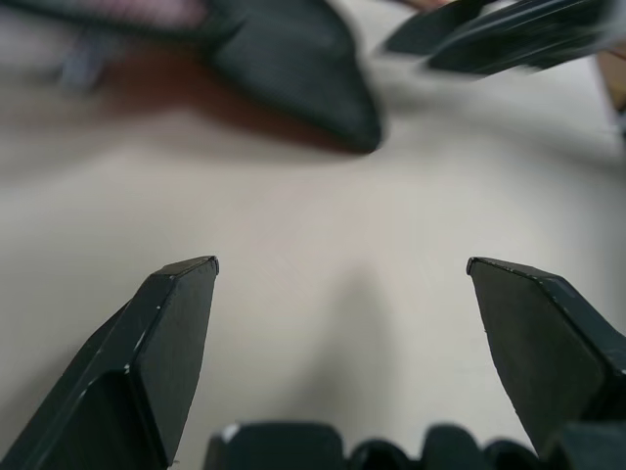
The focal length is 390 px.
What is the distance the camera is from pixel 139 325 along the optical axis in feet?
0.212

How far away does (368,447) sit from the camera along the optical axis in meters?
0.059

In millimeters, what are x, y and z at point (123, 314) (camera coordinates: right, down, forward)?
(-33, 13, 67)

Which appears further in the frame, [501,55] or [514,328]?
[501,55]

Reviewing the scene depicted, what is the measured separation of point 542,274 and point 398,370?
6.7cm

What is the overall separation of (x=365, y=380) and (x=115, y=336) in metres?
0.086

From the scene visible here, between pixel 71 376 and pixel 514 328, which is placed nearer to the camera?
pixel 71 376

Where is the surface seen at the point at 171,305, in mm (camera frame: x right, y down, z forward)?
(-26, 12, 70)

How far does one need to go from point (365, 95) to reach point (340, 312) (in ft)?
0.437

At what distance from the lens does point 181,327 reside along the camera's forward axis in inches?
2.94

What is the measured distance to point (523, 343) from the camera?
7.8cm

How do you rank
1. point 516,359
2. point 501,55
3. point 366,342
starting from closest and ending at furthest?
point 516,359 → point 366,342 → point 501,55

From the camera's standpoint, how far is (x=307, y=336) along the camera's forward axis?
0.131m

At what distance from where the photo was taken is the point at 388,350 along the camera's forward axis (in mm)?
135

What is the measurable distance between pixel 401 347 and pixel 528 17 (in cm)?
14.7

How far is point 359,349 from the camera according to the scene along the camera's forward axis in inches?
5.25

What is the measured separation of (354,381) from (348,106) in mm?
142

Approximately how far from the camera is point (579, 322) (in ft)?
0.212

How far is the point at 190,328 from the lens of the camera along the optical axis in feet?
0.263

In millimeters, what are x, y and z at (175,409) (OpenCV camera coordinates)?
(-26, 32, 71)

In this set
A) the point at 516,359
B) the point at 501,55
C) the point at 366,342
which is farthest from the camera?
the point at 501,55

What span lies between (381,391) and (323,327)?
1.12 inches

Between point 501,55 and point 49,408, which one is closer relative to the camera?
point 49,408
